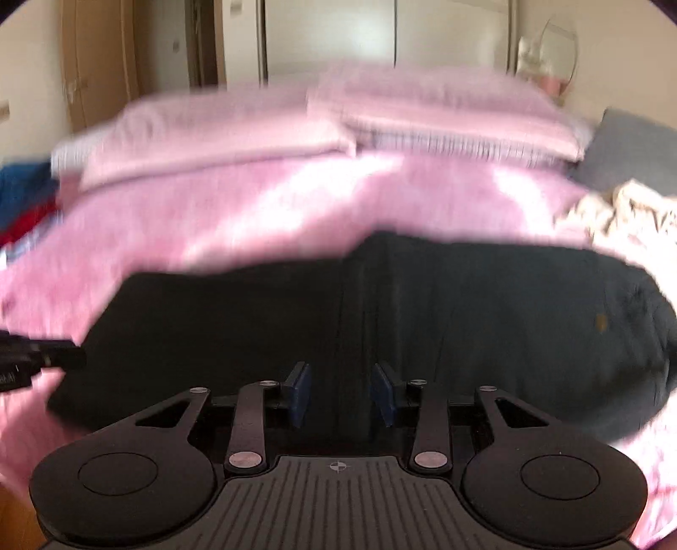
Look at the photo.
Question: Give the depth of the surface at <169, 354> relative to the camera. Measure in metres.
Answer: 0.195 metres

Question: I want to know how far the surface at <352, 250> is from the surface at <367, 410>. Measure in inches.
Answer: 5.9 inches

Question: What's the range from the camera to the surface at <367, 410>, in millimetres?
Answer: 157 millimetres

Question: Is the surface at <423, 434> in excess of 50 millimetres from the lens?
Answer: yes

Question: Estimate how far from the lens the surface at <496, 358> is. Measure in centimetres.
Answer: 18.1 centimetres

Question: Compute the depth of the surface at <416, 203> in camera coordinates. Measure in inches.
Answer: 18.8 inches

